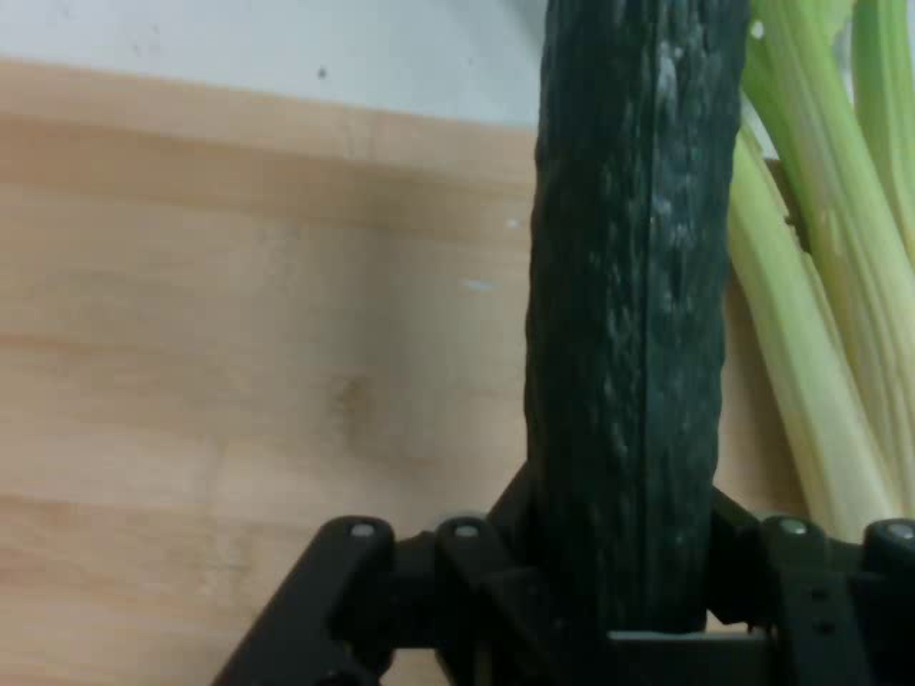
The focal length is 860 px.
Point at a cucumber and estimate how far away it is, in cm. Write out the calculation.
Position in the image: (639, 82)
Endpoints: (529, 304), (721, 318)
Apparent size = √((721 - 529)² + (318 - 304)²) = 193 px
Physical size ≈ 3.0 cm
Distance = focal length · physical size / apparent size = 860 · 3.0 / 193 = 13.4 cm
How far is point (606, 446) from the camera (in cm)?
13.1
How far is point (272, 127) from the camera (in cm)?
28.9
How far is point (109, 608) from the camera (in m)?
0.25
